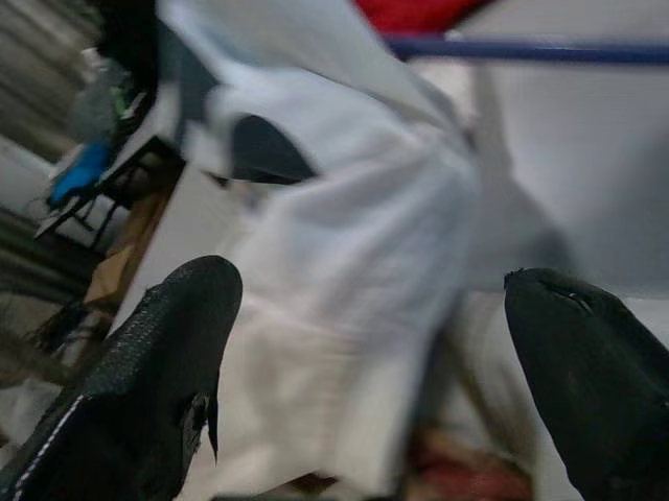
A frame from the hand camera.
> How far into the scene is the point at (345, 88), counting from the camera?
Approx. 0.141 meters.
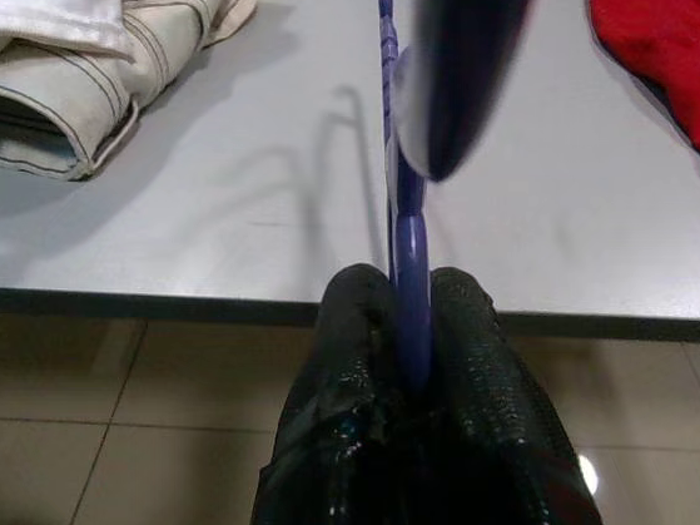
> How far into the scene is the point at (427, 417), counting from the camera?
Approx. 0.066 meters.
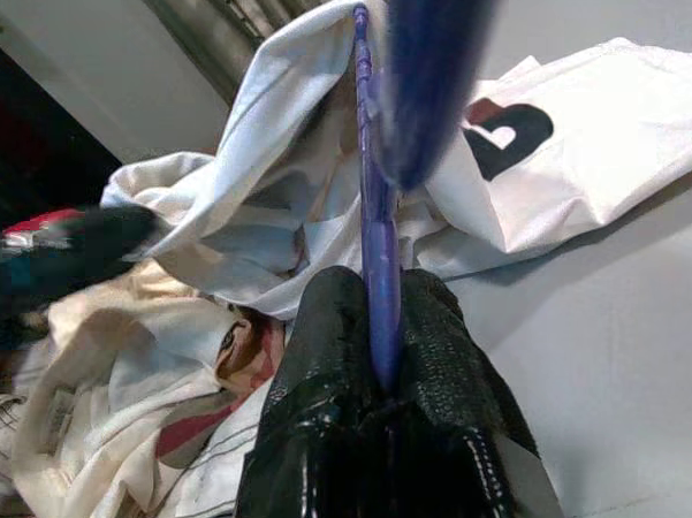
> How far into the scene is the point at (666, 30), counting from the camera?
Approx. 0.312 meters.
